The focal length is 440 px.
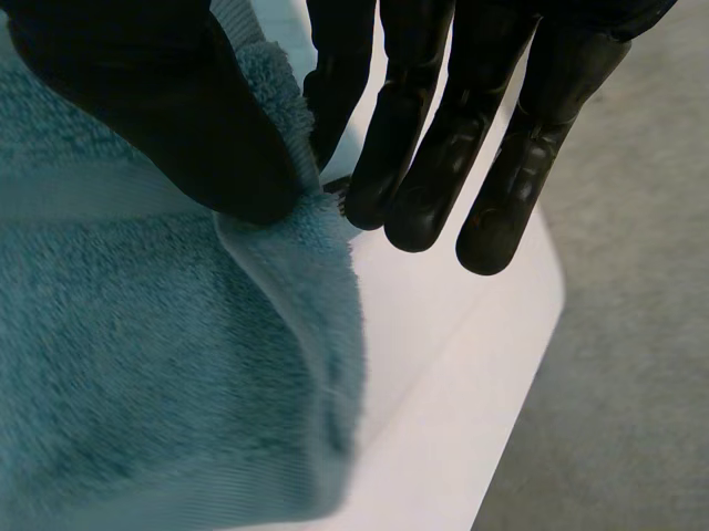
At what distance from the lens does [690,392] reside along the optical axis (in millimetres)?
591

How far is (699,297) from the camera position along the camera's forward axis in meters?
0.539

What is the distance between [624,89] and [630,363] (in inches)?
14.84

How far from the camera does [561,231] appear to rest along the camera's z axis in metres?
0.600

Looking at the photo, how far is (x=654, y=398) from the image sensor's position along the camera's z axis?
62.2 centimetres

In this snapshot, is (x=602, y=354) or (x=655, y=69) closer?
(x=655, y=69)

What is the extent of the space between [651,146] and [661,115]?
3.5 cm

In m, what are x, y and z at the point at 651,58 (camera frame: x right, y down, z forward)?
(0.328, -0.222, 0.470)

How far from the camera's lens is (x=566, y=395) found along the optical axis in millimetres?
700

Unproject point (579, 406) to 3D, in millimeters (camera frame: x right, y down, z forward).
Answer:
(367, 232, 694)

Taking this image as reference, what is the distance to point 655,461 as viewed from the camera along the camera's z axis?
661 millimetres

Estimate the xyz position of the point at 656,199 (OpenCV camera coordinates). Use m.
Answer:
(0.369, -0.075, 0.522)

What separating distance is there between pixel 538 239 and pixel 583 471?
1.465ft

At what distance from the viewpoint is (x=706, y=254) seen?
51.7cm

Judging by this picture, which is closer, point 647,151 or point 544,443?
point 647,151

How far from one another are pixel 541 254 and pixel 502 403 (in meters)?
0.242

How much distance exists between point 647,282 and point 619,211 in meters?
0.103

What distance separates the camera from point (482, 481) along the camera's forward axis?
375 millimetres

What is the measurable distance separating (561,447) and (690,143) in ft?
1.723

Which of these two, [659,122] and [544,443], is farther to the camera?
[544,443]

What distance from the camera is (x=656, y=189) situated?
0.518 m
